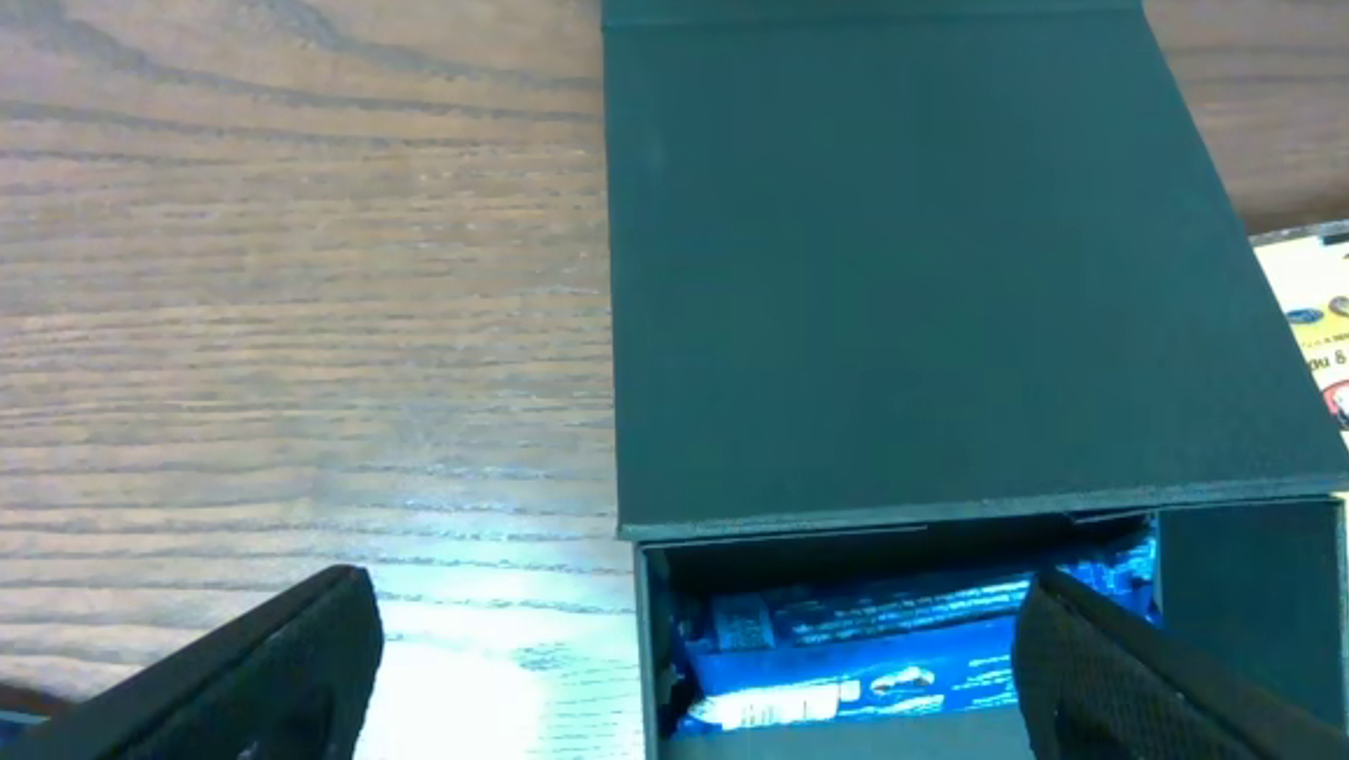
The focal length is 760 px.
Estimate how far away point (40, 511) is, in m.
0.264
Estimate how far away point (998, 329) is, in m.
0.218
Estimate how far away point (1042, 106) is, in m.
0.256
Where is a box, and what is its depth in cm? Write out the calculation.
Position in the image: (914, 178)
Opposite edges: (616, 345), (1284, 322)
Apparent size = √((1284 - 616)² + (345 - 322)²) = 668 px
Physical size ≈ 19.6 cm
Depth = focal length · physical size / apparent size = 760 · 19.6 / 668 = 22.3 cm
